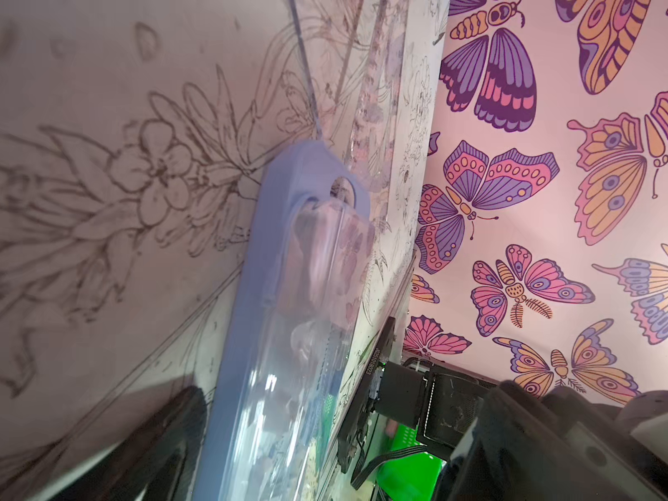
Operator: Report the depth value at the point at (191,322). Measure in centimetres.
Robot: Somewhere near 9.1 centimetres.
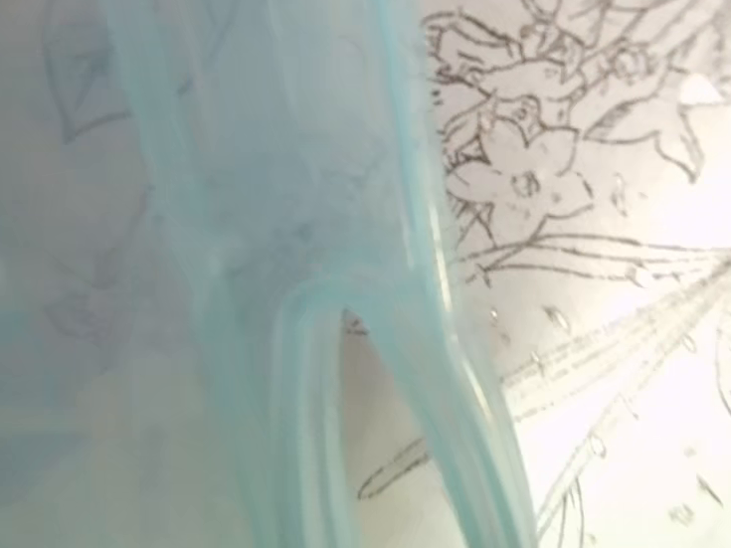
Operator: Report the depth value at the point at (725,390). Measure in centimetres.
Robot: Somewhere near 11.5 centimetres.
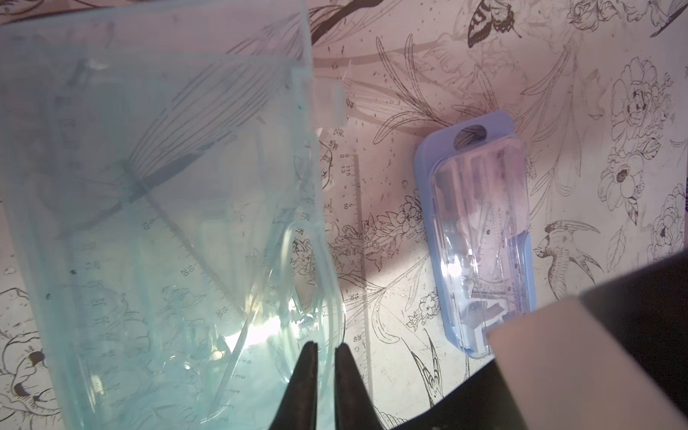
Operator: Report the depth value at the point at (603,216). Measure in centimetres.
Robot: Somewhere near 34.3 centimetres.
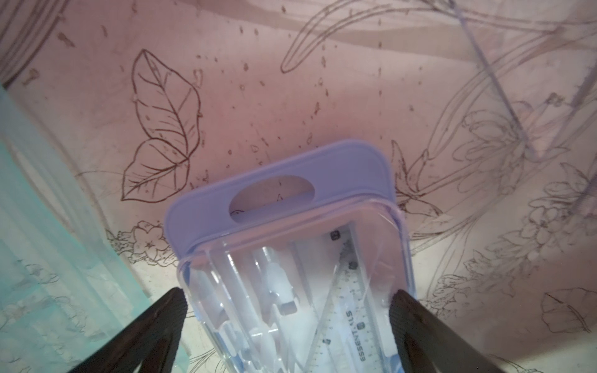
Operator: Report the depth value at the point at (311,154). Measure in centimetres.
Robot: Somewhere near 9.6 centimetres.
